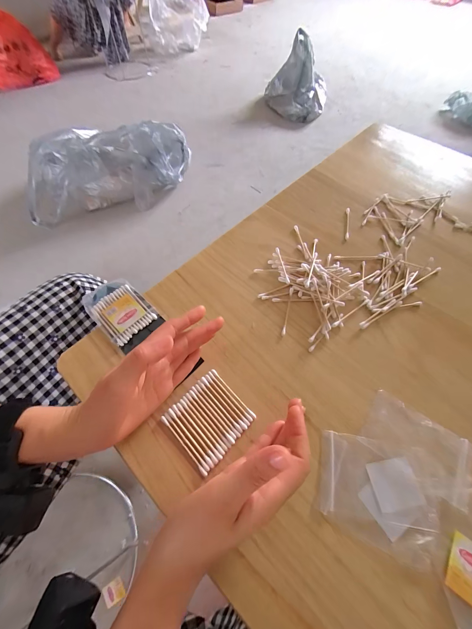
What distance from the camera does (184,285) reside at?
1.139ft

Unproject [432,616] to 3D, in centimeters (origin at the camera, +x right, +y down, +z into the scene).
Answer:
(15.3, 23.5, 19.9)

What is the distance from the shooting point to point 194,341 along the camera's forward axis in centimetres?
26.9

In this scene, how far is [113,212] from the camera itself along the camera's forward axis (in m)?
1.166

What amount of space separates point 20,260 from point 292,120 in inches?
70.49

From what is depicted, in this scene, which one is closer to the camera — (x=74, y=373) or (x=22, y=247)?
(x=74, y=373)

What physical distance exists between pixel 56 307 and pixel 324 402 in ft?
1.229

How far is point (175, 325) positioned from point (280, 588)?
0.238 metres

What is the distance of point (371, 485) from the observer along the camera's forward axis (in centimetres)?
23.9

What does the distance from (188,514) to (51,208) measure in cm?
140.1

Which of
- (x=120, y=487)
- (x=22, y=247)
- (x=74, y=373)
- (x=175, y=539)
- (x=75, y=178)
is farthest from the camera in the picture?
(x=22, y=247)

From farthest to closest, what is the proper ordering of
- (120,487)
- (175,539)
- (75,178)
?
(75,178)
(120,487)
(175,539)

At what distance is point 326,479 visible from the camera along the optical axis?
0.792 feet

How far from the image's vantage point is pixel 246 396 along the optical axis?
0.913 feet

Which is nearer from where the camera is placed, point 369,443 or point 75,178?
point 369,443

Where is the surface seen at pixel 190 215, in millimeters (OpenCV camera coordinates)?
(-199, -431, 1115)

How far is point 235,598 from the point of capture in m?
0.204

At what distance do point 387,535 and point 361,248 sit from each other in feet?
1.073

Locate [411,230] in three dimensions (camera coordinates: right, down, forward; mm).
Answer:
(269, -128, 391)

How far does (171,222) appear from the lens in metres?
1.105

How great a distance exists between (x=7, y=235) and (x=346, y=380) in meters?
1.874

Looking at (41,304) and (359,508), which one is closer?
(359,508)

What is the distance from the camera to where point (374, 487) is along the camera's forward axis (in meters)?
0.238
